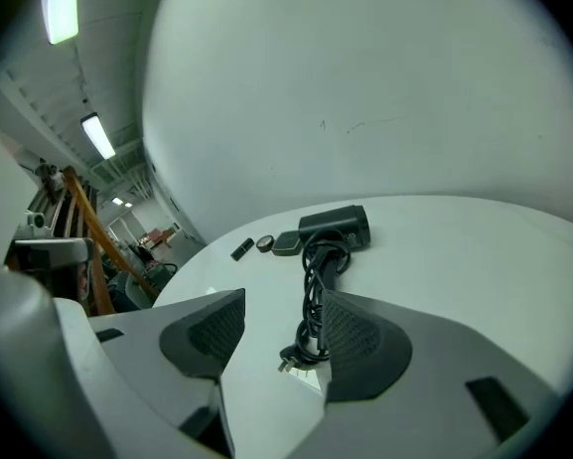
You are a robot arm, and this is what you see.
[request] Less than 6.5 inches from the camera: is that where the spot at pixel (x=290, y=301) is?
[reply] No
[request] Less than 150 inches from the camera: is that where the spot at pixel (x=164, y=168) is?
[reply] Yes
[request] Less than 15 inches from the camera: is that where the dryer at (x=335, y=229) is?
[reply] Yes
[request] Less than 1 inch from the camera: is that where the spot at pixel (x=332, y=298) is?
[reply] No
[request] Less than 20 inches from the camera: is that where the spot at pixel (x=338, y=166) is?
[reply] Yes
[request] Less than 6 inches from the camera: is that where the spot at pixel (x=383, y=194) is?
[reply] No
